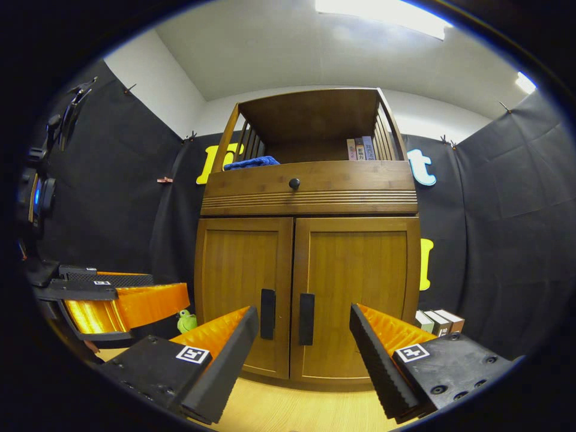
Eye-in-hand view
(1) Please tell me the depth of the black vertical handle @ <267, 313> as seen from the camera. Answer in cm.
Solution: Depth: 36 centimeters.
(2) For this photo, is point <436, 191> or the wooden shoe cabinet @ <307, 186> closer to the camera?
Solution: The wooden shoe cabinet @ <307, 186>, it seems.
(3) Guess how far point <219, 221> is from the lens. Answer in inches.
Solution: 19 inches or so.
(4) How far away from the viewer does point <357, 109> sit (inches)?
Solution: 26 inches or so.
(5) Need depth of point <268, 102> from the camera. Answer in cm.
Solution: Approximately 69 centimeters.
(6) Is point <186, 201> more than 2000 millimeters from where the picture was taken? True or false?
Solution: False.
